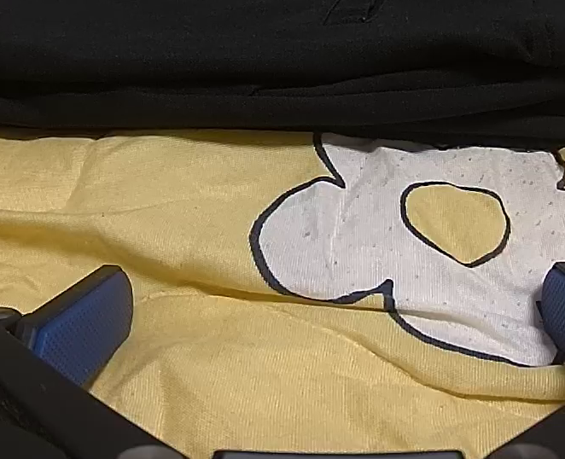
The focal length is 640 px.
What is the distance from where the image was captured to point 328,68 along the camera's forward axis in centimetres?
18.1

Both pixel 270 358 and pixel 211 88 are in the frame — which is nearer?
pixel 270 358

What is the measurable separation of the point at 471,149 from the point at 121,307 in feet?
0.38

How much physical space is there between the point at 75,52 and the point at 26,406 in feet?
0.48

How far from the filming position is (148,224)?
16.5 cm

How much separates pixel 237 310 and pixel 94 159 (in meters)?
0.07

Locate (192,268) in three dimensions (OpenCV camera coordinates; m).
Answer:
(-0.022, 0.010, 0.154)

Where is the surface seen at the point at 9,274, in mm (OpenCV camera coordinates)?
(-73, 14, 160)

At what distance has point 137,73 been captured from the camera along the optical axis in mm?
187

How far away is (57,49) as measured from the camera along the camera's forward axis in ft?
0.63

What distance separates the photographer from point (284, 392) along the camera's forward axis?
0.13 metres

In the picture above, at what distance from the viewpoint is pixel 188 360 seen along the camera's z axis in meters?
0.14

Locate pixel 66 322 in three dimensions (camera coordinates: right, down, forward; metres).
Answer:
(-0.038, 0.017, 0.108)

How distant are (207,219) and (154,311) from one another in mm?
30

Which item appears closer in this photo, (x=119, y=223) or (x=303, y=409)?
(x=303, y=409)

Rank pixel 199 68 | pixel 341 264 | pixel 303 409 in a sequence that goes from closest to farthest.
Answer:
pixel 303 409, pixel 341 264, pixel 199 68

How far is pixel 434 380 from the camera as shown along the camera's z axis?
0.423 feet

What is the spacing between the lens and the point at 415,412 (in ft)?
0.41

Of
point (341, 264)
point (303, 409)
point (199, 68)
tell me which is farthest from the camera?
point (199, 68)

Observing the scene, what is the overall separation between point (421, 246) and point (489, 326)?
1.12 inches

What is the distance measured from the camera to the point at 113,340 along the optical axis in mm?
133

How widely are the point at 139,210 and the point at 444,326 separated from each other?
8.4 cm

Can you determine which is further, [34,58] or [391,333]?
[34,58]
